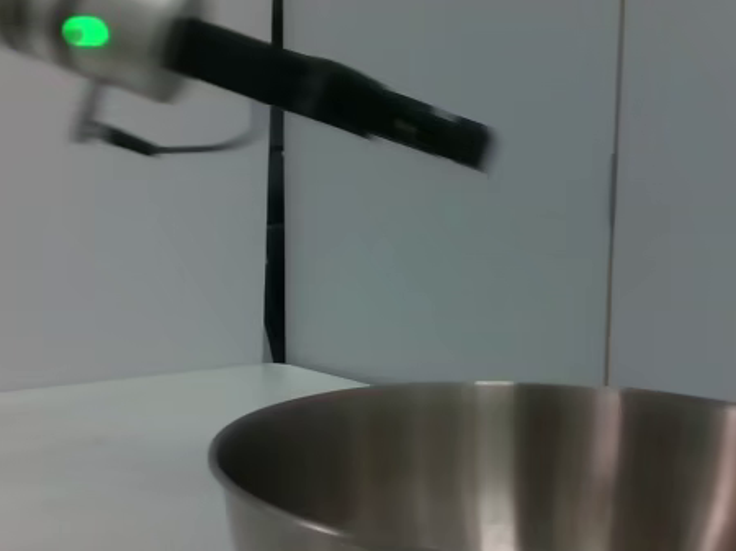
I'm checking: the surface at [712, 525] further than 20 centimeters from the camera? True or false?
True.
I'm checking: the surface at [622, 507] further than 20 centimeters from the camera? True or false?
True.
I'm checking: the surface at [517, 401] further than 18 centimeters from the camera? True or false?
True.
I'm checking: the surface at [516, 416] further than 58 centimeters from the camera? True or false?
False.
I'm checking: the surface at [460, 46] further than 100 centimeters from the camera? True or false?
False.
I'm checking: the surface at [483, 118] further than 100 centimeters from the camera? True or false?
False.
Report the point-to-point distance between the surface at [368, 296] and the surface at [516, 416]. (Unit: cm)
47.1
